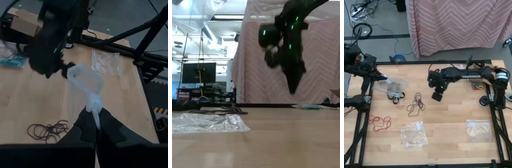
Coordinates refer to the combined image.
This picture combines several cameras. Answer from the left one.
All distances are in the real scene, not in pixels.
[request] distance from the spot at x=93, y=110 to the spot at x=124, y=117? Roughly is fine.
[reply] 21 in.
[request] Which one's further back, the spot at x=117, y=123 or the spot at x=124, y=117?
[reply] The spot at x=124, y=117.
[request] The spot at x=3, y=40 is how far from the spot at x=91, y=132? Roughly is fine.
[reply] 28 in.
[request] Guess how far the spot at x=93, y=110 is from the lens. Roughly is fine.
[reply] 4 in.
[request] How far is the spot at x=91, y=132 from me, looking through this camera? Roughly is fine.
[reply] 3 in.
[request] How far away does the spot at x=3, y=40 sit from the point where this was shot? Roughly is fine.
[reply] 26 in.
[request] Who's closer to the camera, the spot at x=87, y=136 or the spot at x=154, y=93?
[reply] The spot at x=87, y=136.
